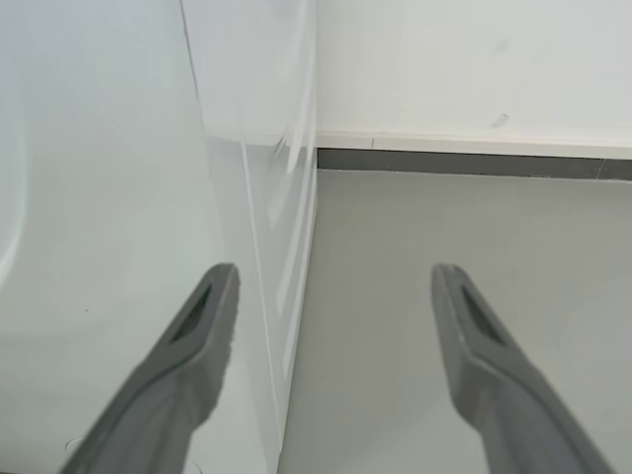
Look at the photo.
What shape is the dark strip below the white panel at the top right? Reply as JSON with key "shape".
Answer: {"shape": "long, thin, straight band"}
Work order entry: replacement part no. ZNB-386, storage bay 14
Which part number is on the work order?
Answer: The part number is ZNB-386.
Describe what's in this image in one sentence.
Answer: Two grey gripper fingers reach in from the bottom over a plain grey floor, with a glossy white surface on the left and a white wall or panel with a dark strip at its base across the top right.
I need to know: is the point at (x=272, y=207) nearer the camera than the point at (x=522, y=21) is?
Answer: Yes.
